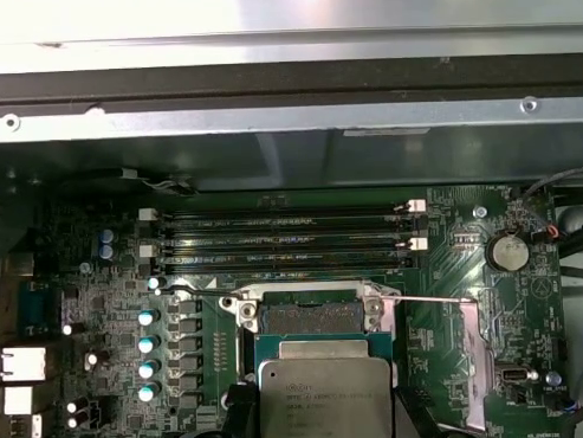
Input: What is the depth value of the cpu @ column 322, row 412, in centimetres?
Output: 14.9 cm
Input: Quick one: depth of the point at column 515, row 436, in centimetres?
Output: 25.5 cm
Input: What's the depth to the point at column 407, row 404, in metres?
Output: 0.135 m
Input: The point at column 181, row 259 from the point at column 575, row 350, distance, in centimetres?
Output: 23.8 cm
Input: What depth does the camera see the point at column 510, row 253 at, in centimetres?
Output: 25.9 cm
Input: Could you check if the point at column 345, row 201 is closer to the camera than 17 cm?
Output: nope
